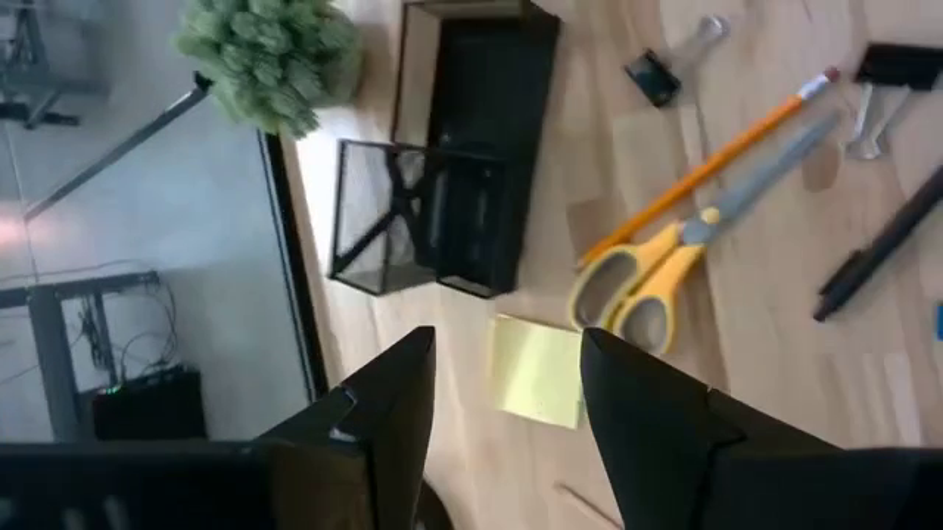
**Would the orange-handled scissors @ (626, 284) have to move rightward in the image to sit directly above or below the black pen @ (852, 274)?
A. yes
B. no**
A.

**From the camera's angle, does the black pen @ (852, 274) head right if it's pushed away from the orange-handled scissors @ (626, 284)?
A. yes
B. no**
A.

